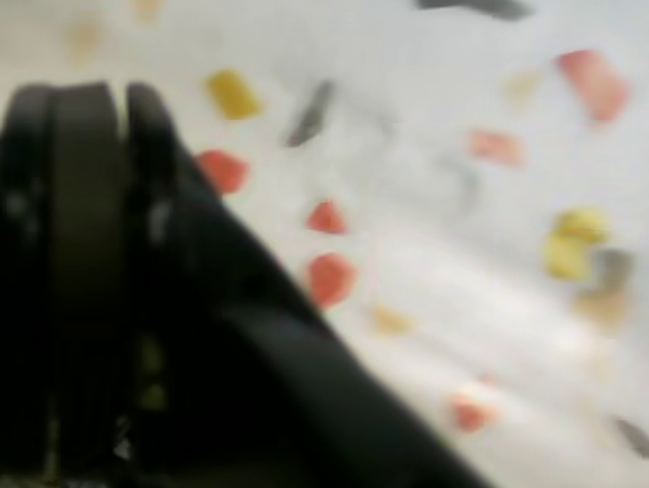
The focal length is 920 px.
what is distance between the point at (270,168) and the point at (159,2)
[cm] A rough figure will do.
They're about 3 centimeters apart.
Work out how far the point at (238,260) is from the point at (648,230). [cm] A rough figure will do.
The distance is about 10 centimeters.
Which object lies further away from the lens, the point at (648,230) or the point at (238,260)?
The point at (648,230), I'd say.
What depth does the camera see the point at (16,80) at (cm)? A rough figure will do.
Approximately 14 centimeters.
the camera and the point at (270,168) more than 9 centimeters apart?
yep
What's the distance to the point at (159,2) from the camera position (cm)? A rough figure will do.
It's about 15 centimeters away.
